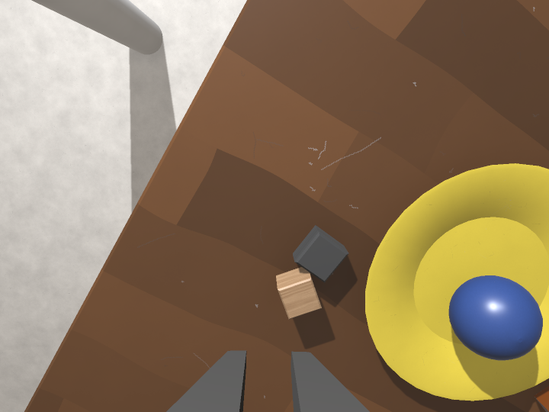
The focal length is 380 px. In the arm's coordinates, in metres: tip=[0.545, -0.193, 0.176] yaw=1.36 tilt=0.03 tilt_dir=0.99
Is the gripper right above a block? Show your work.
Block: pixel (319, 253)
Going straight down, the gripper lands at: (261, 199)
Error right in the picture ≈ 0.036 m
Error up in the picture ≈ -0.029 m
Picture right, in the arm's axes = (cos(yaw), sin(yaw)) = (cos(1.36), sin(1.36)) = (0.209, 0.978)
Picture up, in the arm's axes = (-sin(yaw), cos(yaw)) = (-0.978, 0.209)
Move = error right × picture right + error up × picture up = 0.036 × (0.209, 0.978) + (-0.029) × (-0.978, 0.209) = (0.036, 0.029) m
Target = tip + move = (0.545, -0.193) + (0.036, 0.029) = (0.581, -0.164) m
Distance to move = √(0.036² + 0.029²) = 0.046 m
Lined up (within 0.02 m)? 0.046 ≥ 0.02, so no
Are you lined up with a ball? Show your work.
Ball: pixel (496, 317)
Going straight down, the gripper lands at: (261, 199)
Error right in the picture ≈ 0.131 m
Error up in the picture ≈ -0.053 m
Picture right, in the arm's axes = (cos(yaw), sin(yaw)) = (cos(1.36), sin(1.36)) = (0.209, 0.978)
Picture up, in the arm's axes = (-sin(yaw), cos(yaw)) = (-0.978, 0.209)
Move = error right × picture right + error up × picture up = 0.131 × (0.209, 0.978) + (-0.053) × (-0.978, 0.209) = (0.079, 0.117) m
Target = tip + move = (0.545, -0.193) + (0.079, 0.117) = (0.624, -0.076) m
Distance to move = √(0.079² + 0.117²) = 0.141 m
Lined up (within 0.02 m)? 0.141 ≥ 0.02, so no
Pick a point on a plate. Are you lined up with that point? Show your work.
Plate: pixel (452, 252)
Going straight down, the gripper lands at: (261, 199)
Error right in the picture ≈ 0.125 m
Error up in the picture ≈ -0.031 m
Picture right, in the arm's axes = (cos(yaw), sin(yaw)) = (cos(1.36), sin(1.36)) = (0.209, 0.978)
Picture up, in the arm's axes = (-sin(yaw), cos(yaw)) = (-0.978, 0.209)
Move = error right × picture right + error up × picture up = 0.125 × (0.209, 0.978) + (-0.031) × (-0.978, 0.209) = (0.056, 0.116) m
Target = tip + move = (0.545, -0.193) + (0.056, 0.116) = (0.601, -0.077) m
Distance to move = √(0.056² + 0.116²) = 0.129 m
Lined up (within 0.02 m)? 0.129 ≥ 0.02, so no
